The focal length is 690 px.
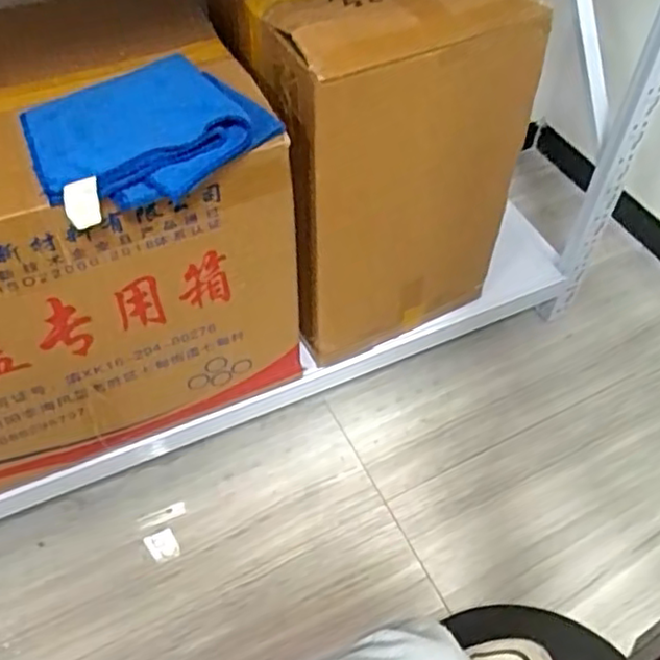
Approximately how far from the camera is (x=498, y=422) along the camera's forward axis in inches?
47.48

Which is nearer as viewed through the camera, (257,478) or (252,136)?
(252,136)

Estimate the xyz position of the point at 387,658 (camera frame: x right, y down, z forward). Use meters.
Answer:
(0.038, 0.213, 0.455)

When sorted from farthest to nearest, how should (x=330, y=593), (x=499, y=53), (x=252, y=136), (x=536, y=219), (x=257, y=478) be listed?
(x=536, y=219)
(x=257, y=478)
(x=330, y=593)
(x=499, y=53)
(x=252, y=136)

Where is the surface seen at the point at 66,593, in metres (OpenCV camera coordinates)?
(-0.382, 0.382, 1.034)

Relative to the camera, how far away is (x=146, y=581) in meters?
1.043

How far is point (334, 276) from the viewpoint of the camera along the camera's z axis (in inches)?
36.36

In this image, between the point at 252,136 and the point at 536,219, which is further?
the point at 536,219

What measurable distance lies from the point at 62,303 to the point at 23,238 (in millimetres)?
99

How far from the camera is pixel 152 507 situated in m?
1.113

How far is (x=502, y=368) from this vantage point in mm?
1269

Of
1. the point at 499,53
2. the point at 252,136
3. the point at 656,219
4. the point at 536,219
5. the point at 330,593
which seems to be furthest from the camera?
the point at 536,219

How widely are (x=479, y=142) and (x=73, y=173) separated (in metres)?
0.485

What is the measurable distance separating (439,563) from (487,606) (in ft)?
0.295

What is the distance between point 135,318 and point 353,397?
50.9 centimetres

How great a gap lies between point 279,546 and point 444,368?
0.434 meters

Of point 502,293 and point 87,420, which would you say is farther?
point 502,293

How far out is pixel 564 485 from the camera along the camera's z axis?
1.137 m

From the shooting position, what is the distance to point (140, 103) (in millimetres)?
718

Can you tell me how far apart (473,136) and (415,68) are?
0.159m

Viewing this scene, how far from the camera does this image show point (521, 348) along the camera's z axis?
1.291 meters

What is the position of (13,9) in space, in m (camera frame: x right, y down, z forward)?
(-0.409, -0.414, 0.895)

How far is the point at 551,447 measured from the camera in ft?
3.856
